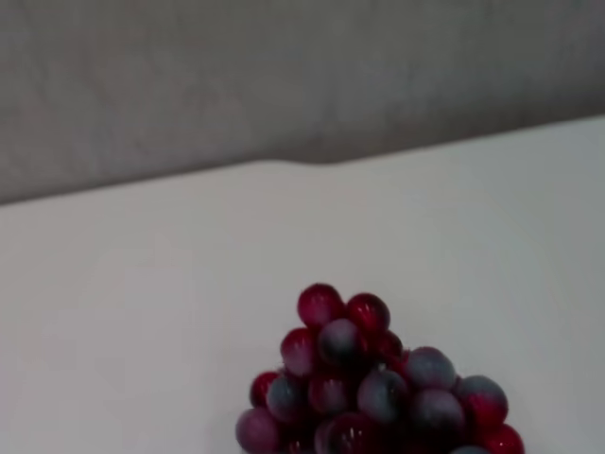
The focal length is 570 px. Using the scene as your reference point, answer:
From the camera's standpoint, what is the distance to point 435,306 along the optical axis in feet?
1.05

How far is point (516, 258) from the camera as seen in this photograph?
0.34 meters

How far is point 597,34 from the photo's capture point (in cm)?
44.5

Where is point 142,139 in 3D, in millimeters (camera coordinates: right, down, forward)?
(-109, -64, 410)

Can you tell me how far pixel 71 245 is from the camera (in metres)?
0.39

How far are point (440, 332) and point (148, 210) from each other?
0.22 meters

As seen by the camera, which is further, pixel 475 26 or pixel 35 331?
pixel 475 26

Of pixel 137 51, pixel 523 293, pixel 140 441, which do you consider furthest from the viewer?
pixel 137 51

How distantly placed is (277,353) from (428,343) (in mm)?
78

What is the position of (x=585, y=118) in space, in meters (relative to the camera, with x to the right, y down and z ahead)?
(0.245, -0.094, 0.494)

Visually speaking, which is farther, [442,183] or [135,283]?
[442,183]

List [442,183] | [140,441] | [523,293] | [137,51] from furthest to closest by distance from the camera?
[442,183], [137,51], [523,293], [140,441]

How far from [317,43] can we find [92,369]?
0.25 meters

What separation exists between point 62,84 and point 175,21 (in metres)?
0.08

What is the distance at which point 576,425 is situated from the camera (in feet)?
0.83

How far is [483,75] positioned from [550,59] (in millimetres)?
55

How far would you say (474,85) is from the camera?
446 millimetres

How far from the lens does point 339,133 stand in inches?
17.48

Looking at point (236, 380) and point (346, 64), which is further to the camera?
point (346, 64)

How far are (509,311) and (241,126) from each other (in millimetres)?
224

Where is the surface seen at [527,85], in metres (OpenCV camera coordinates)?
(0.182, -0.114, 0.458)

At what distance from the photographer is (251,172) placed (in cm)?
44.1

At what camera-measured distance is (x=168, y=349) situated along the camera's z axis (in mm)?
310
